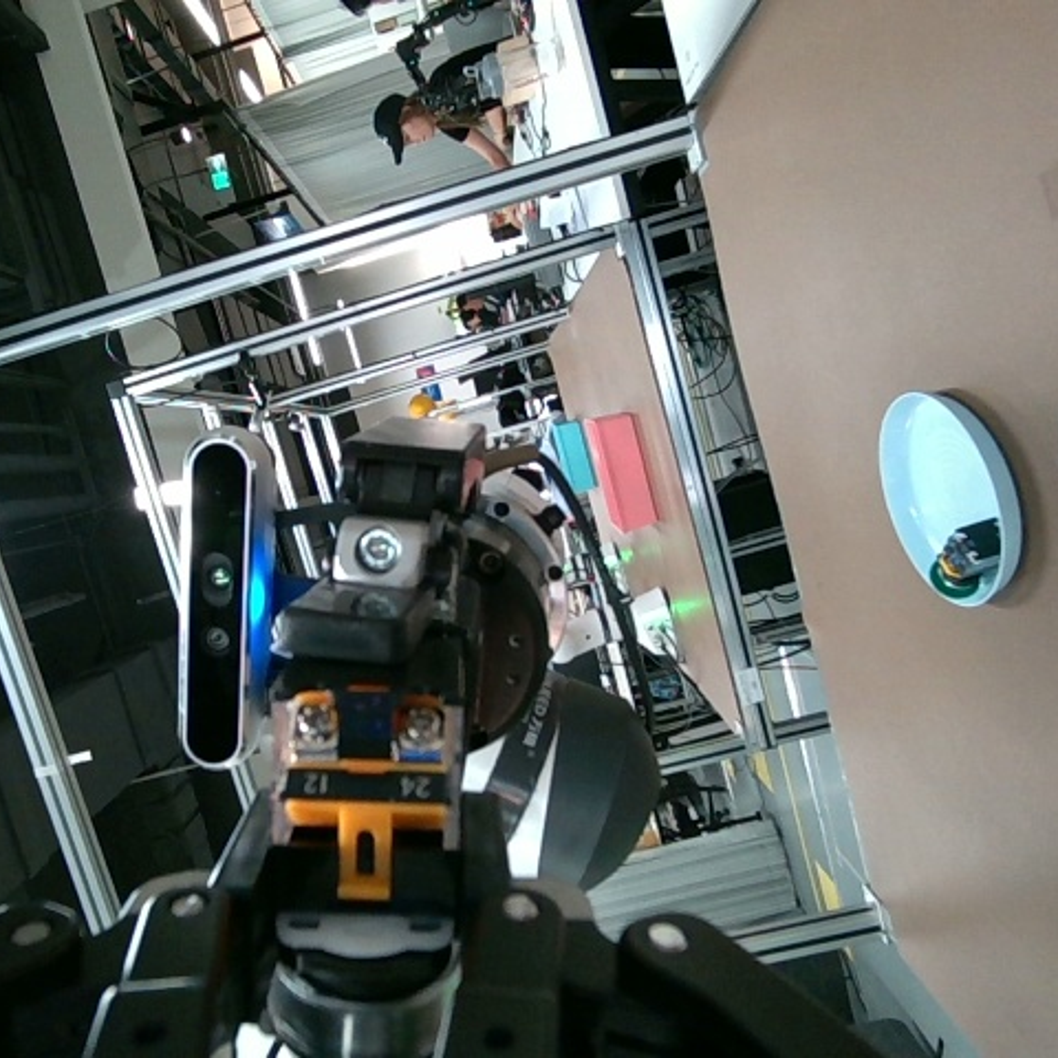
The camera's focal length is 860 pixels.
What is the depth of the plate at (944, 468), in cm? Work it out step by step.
Real size ~ 18.0 cm
Opposite edges: (909, 392), (992, 599)
Apparent size = sqrt((992 - 909)**2 + (599 - 392)**2) = 223 px
Depth = focal length * real size / apparent size = 860 * 18.0 / 223 = 69.4 cm
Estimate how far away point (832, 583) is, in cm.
107.3
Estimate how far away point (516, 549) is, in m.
0.241
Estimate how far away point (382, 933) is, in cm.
12.2
